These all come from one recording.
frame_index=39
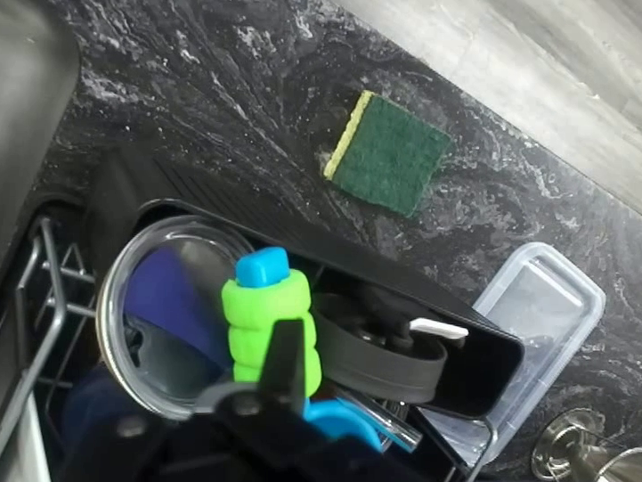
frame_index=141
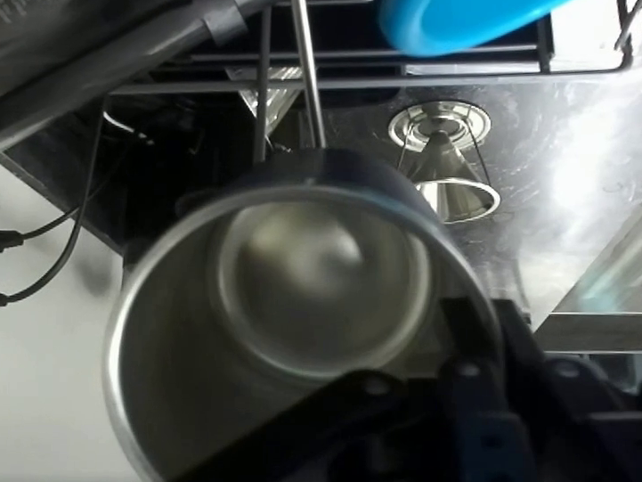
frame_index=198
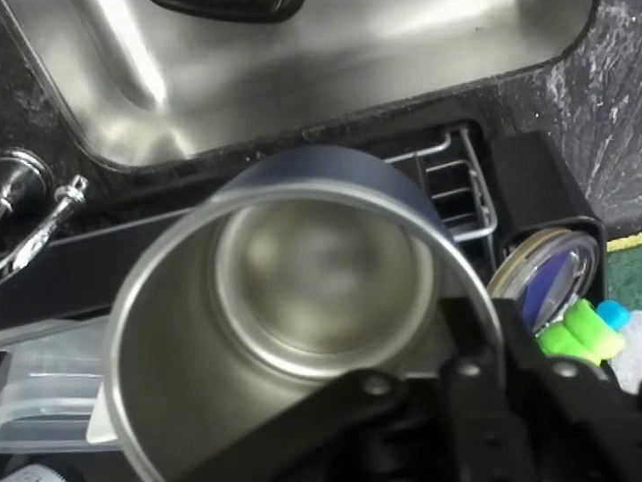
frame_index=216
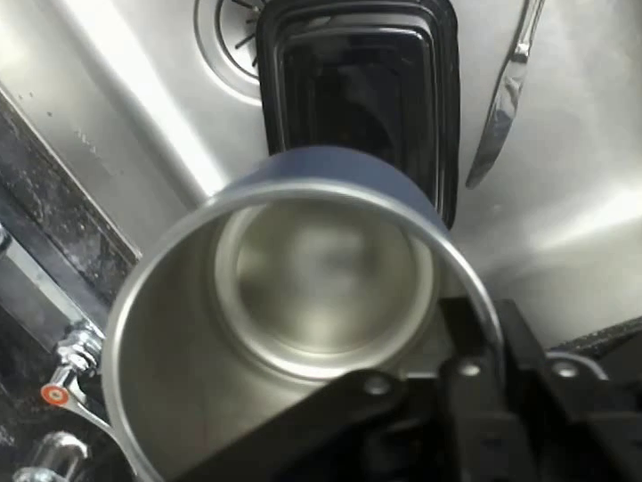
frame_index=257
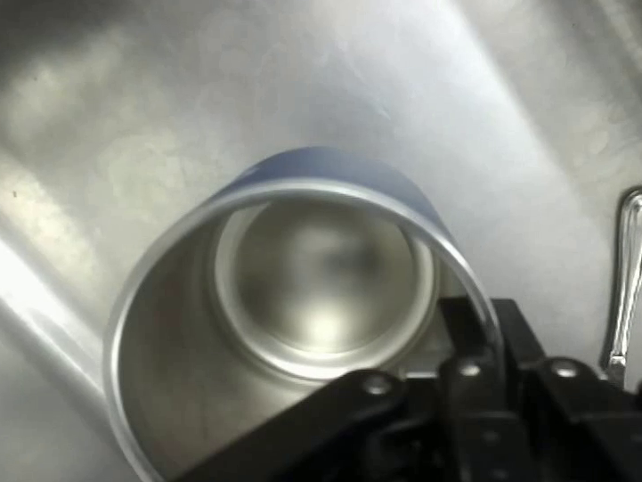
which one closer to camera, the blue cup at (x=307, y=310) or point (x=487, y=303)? The nearer to the camera, of the blue cup at (x=307, y=310) and point (x=487, y=303), is point (x=487, y=303).
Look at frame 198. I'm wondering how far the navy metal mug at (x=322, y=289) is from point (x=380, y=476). The Euclidean distance from point (x=380, y=476) to the navy metal mug at (x=322, y=289) measures 11.0 centimeters.
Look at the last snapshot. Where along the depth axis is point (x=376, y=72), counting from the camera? Point (x=376, y=72) sits 35.1 centimeters from the camera.
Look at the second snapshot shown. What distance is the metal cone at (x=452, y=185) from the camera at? The distance between the camera and the metal cone at (x=452, y=185) comes out to 61.8 centimeters.
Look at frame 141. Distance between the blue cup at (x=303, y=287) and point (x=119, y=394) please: The 3D distance between the blue cup at (x=303, y=287) and point (x=119, y=394) comes to 8.1 centimeters.
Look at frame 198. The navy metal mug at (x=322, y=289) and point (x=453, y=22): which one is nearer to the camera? Comparing the navy metal mug at (x=322, y=289) with point (x=453, y=22), the nearer to the camera is the navy metal mug at (x=322, y=289).
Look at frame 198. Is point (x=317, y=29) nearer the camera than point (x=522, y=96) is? No
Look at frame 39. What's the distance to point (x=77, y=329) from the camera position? The image puts point (x=77, y=329) at a depth of 29.2 centimeters.
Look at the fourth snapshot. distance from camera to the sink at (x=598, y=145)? From where the picture was taken, the sink at (x=598, y=145) is about 50.2 centimeters away.
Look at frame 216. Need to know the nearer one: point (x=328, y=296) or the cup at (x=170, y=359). Of point (x=328, y=296) and the cup at (x=170, y=359), nearest the camera position is the cup at (x=170, y=359).
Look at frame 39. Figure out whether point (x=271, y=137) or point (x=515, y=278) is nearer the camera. In the comparison between point (x=515, y=278) and point (x=271, y=137), the closer to the camera is point (x=271, y=137).
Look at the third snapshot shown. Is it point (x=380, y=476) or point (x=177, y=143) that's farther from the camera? Of point (x=380, y=476) and point (x=177, y=143), the one with the larger depth is point (x=177, y=143).
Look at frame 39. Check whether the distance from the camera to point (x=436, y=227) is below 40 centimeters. No
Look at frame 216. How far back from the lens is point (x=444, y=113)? The estimated depth of point (x=444, y=113) from the camera is 48.4 centimeters.
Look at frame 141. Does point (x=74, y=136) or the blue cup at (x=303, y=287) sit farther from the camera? Out of point (x=74, y=136) and the blue cup at (x=303, y=287), the one further from the camera is point (x=74, y=136).
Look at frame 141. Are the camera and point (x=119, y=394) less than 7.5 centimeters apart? No
